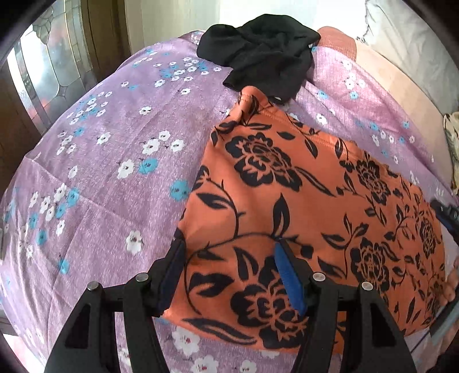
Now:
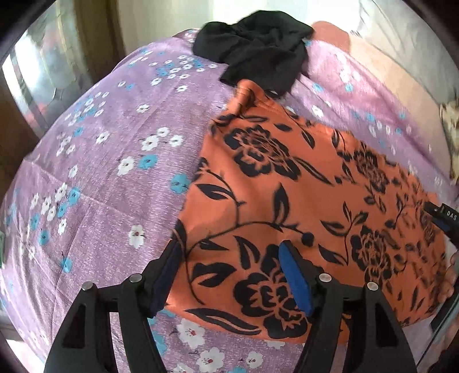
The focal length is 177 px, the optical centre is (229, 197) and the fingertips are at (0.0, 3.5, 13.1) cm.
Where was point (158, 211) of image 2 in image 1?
[157, 217]
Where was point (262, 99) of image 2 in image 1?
[265, 106]
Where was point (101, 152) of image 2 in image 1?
[102, 153]
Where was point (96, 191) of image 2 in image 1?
[95, 194]
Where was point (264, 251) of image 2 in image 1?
[263, 263]
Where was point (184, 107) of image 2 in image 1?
[187, 110]
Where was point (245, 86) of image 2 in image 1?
[249, 92]
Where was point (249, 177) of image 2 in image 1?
[250, 187]
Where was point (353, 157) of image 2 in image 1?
[355, 167]
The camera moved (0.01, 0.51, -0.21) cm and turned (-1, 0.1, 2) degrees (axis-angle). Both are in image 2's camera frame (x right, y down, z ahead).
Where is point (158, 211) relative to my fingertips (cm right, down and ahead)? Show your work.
Match in image 1: (157, 217)
Lens distortion: small
Corrected for the turn = (157, 217) rotated by (1, -0.1, -2) degrees = (157, 216)
Disparity in y = 216 - 211 = 5 px, too small to triangulate
Depth: about 15.7 cm
Right of the camera: about -6.6 cm
Down from the camera: about 1.3 cm
From the fingertips = (right, down, depth) - fingertips = (-6.6, 1.3, 15.7) - (0.0, 3.5, 13.1) = (-6.6, -2.2, 2.6) cm
Between the fingers? no
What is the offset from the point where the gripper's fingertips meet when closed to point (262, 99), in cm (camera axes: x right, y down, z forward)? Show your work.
Match in image 1: (265, 106)
Lens distortion: too large to triangulate
Depth: about 20.0 cm
Right of the camera: about 4.3 cm
Down from the camera: about -12.6 cm
From the fingertips = (right, down, depth) - fingertips = (4.3, -12.6, 20.0) - (0.0, 3.5, 13.1) = (4.3, -16.1, 6.9) cm
Between the fingers? no
